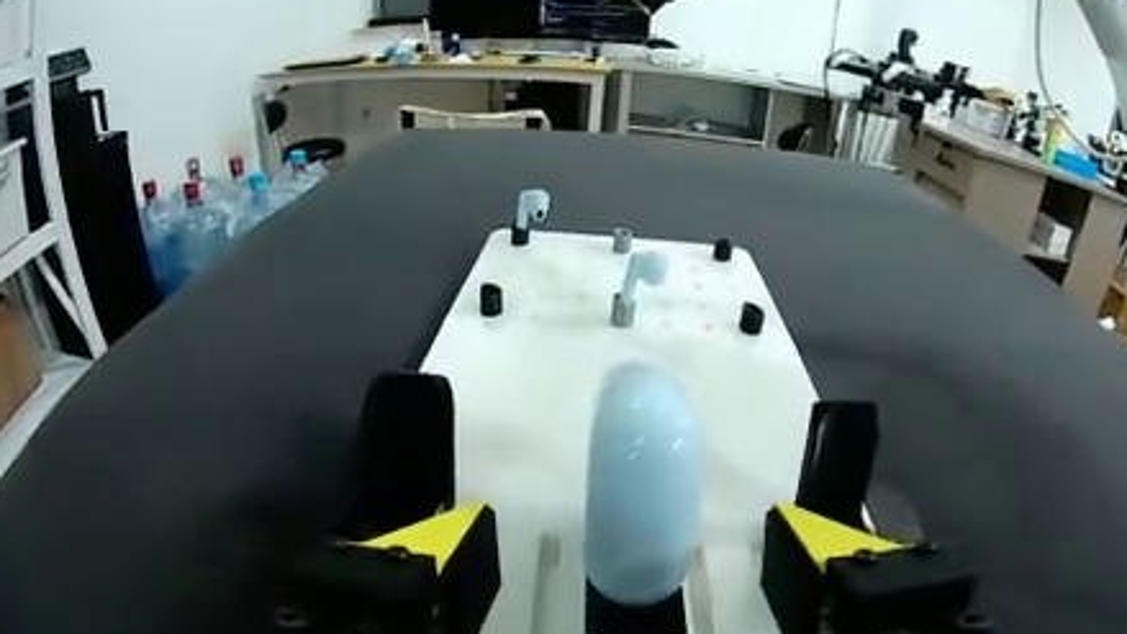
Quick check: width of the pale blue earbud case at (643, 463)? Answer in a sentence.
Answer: The pale blue earbud case at (643, 463) is roughly 2.2 cm across.
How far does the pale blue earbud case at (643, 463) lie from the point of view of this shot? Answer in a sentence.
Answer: The estimated depth of the pale blue earbud case at (643, 463) from the camera is 9.7 cm.
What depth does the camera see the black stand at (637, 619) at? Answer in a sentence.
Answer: In this image, the depth of the black stand at (637, 619) is roughly 9.6 cm.
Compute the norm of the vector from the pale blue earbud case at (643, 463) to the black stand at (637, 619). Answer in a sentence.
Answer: Between the pale blue earbud case at (643, 463) and the black stand at (637, 619), the distance is 3.4 cm.
